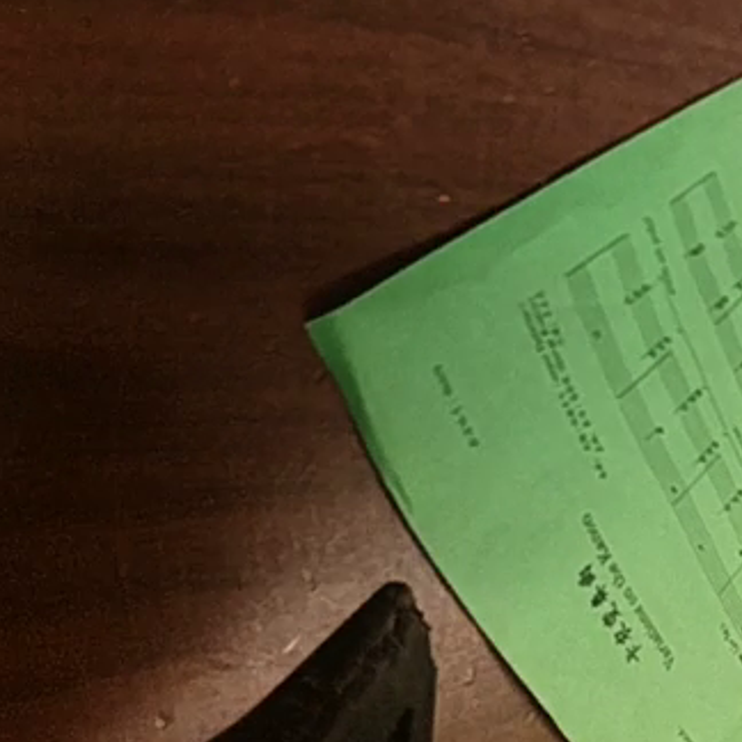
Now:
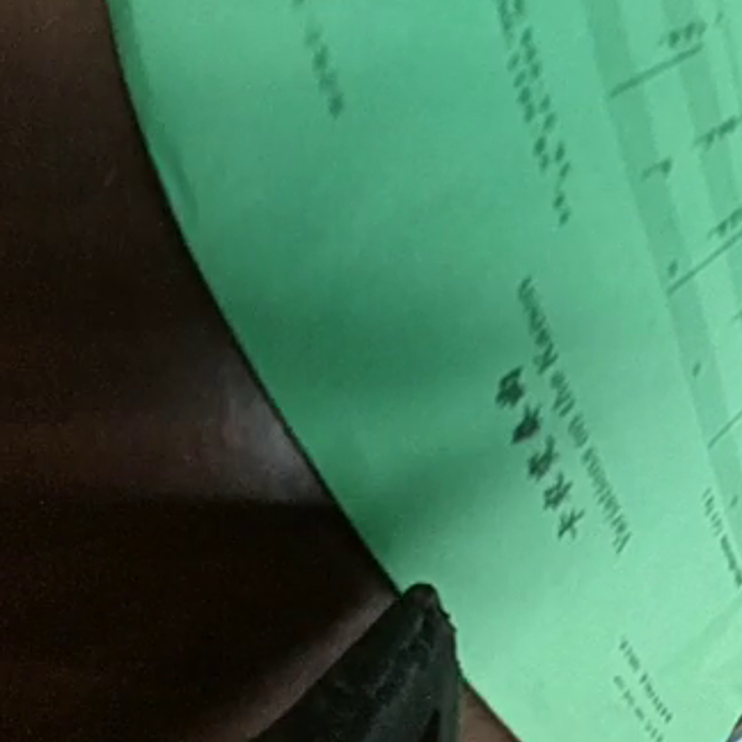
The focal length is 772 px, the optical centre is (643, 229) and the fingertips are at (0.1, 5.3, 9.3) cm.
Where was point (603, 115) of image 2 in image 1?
[616, 411]
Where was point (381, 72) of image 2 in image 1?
[493, 419]
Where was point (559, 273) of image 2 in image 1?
[605, 506]
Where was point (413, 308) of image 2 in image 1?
[528, 541]
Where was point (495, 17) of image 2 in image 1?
[548, 373]
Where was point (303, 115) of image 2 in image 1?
[458, 451]
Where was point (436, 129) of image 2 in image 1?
[523, 440]
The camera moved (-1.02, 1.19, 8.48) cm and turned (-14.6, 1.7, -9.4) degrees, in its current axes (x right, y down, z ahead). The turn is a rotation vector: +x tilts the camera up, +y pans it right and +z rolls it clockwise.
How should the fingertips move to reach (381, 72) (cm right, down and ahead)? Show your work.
Same point in image 1: (493, 419)
Lens distortion: too large to triangulate
Estimated depth ≈ 9.0 cm
Right of the camera ≈ -3.2 cm
Down from the camera ≈ -1.9 cm
Offset = (right, down, depth) - fingertips = (-3.2, -1.9, 9.0) - (0.1, 5.3, 9.3) = (-3.3, -7.2, -0.3) cm
Between the fingers? no
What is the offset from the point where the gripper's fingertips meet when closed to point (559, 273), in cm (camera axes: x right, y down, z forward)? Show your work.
Same point in image 1: (605, 506)
Lens distortion: too large to triangulate
Estimated depth ≈ 11.5 cm
Right of the camera = (x - centre x) * depth / focal length = (559 - 643) * 11.5 / 772 = -1.3 cm
Down from the camera = (y - centre y) * depth / focal length = (273 - 229) * 11.5 / 772 = 0.7 cm
Offset = (right, down, depth) - fingertips = (-1.3, 0.7, 11.5) - (0.1, 5.3, 9.3) = (-1.4, -4.6, 2.2) cm
Between the fingers? no
